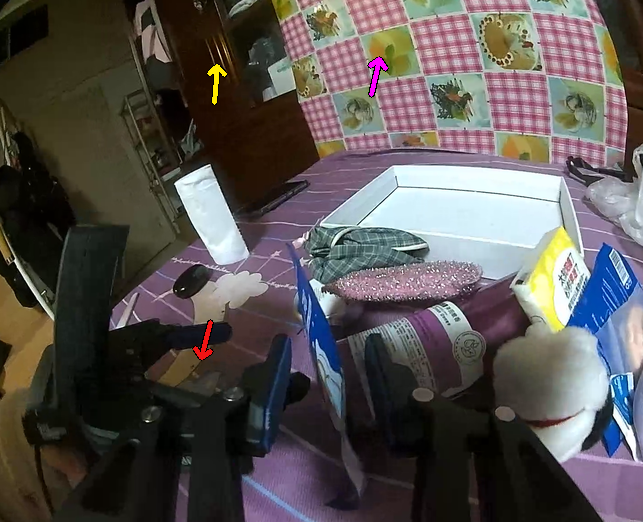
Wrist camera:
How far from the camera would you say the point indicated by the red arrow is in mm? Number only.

241

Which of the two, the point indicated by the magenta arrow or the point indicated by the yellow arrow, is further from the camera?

point indicated by the yellow arrow

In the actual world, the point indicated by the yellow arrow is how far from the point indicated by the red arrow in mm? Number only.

1019

